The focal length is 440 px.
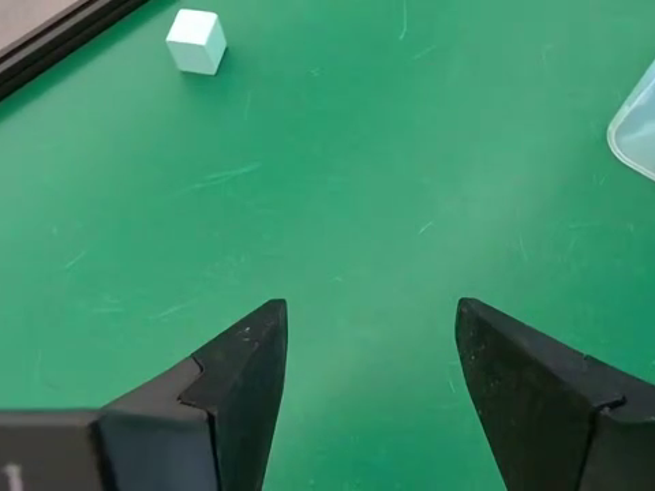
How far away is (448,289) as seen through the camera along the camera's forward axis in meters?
0.262

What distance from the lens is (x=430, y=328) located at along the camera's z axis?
0.833 feet

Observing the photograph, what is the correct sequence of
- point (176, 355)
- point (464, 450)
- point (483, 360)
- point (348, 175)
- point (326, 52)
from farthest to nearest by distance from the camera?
point (326, 52), point (348, 175), point (176, 355), point (464, 450), point (483, 360)

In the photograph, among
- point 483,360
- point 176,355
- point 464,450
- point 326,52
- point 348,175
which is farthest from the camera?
point 326,52

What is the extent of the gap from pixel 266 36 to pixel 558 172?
0.237m

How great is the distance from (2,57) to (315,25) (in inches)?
9.21

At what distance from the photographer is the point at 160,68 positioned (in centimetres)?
33.6

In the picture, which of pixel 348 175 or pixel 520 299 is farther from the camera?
pixel 348 175

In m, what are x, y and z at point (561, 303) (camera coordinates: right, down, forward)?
(0.137, 0.034, 0.256)

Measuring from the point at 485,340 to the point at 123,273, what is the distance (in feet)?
0.802

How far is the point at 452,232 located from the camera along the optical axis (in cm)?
27.6

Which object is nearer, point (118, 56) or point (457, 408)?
point (457, 408)

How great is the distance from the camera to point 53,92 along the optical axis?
33.2 centimetres

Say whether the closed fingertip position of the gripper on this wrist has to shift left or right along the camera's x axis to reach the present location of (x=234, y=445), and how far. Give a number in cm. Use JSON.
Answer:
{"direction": "left", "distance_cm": 2.5}

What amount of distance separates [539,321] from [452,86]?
0.573 feet

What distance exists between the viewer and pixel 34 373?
0.253 m

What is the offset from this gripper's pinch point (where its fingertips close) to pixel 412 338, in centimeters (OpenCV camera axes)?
(3.8, 3.3, 14.3)

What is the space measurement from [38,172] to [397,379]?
10.89 inches

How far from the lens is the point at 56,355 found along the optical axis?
0.256 metres

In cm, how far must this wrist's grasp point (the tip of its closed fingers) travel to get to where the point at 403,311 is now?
15.4

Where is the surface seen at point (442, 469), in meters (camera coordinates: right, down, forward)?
(0.059, 0.116, 0.225)

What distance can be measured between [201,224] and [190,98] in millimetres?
103

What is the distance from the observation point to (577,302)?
0.840ft

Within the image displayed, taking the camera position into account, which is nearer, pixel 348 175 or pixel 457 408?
pixel 457 408

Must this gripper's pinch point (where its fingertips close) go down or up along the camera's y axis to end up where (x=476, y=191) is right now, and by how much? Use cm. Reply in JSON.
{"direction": "up", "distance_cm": 5.5}

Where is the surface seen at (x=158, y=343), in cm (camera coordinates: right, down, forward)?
(-9.8, 5.7, 25.7)

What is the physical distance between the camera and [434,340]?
25.1cm
